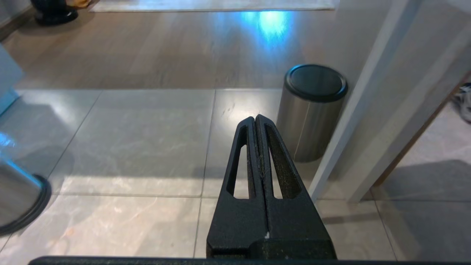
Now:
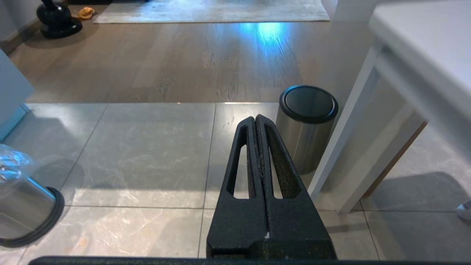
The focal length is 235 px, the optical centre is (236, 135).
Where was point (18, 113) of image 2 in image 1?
[7, 99]
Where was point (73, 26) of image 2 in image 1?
[68, 14]
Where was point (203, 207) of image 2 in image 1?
[201, 196]
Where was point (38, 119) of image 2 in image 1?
[28, 105]
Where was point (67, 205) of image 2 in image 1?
[54, 193]
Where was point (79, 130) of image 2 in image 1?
[70, 116]
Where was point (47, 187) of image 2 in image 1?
[33, 175]
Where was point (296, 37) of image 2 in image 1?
[299, 25]
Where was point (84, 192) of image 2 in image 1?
[73, 179]
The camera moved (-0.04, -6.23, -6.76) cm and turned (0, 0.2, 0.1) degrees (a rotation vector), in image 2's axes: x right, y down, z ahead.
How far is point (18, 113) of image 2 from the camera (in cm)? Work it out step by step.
Same point in image 1: (7, 99)
Lens distortion: small
With the camera's turn undone = (7, 99) rotated by (0, -0.2, -0.1) degrees = (5, 99)
Parallax in y = 99 - 113 = -14 px
Pixels from centre = 99 - 135 = -36 px
Depth = (focal length * move down - pixels from centre * move ahead) / parallax = (235 * (-6.23) - (-36) * (-6.76)) / (-14) = (-1464.05 - 243.36) / (-14) = -1707.41 / (-14) = 122.0 cm
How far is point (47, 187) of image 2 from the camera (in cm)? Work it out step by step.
Same point in image 1: (33, 175)
Lens distortion: small
With the camera's turn undone = (33, 175) rotated by (0, -0.2, -0.1) degrees = (32, 175)
Parallax in x = 32 - 47 = -15 px
Pixels from centre = 32 - 236 = -204 px
Depth = (focal length * move right - pixels from centre * move ahead) / parallax = (235 * (-0.04) - (-204) * (-6.76)) / (-15) = (-9.4 - 1379.04) / (-15) = -1388.44 / (-15) = 92.6 cm
